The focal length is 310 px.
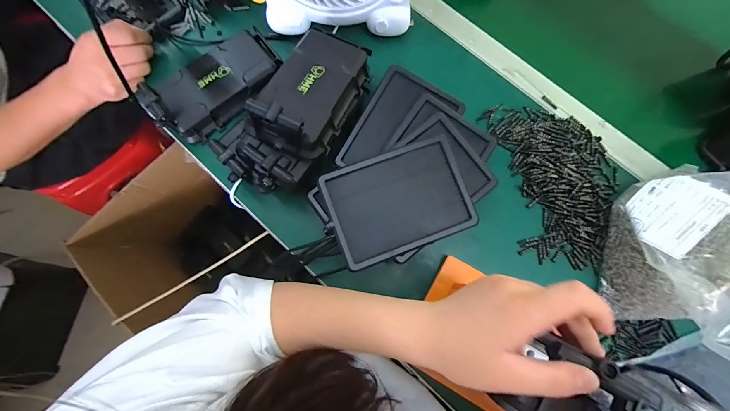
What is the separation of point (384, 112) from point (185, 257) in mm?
1139

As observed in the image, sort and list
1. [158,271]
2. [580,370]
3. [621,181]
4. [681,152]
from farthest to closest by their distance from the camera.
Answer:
[158,271] > [681,152] > [621,181] > [580,370]

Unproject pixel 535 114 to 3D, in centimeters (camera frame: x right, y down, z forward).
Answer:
(24.5, -13.1, 44.7)

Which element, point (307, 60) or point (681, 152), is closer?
point (307, 60)

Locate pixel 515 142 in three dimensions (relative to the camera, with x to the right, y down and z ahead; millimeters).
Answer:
(212, -89, 438)

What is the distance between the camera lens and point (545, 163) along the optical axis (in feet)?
1.39

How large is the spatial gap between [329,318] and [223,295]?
127 millimetres

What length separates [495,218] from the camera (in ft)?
1.39

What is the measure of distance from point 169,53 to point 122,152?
1.468 ft

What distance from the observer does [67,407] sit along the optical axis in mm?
184

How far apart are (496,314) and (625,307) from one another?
28.8cm

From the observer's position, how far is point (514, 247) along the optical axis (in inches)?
16.28

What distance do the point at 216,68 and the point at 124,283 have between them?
95.0 cm

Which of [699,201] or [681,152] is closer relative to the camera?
[699,201]

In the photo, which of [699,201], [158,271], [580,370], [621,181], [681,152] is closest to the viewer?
[580,370]

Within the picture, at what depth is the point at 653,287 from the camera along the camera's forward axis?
35.8 centimetres

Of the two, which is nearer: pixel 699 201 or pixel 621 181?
pixel 699 201

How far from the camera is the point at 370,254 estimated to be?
35.2 centimetres

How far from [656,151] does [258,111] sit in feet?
2.15

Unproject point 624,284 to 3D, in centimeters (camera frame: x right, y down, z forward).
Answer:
(31.3, 9.5, 37.4)

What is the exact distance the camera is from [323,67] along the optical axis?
1.247 feet

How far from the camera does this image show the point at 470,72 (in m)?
0.46

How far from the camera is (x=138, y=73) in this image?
448 millimetres
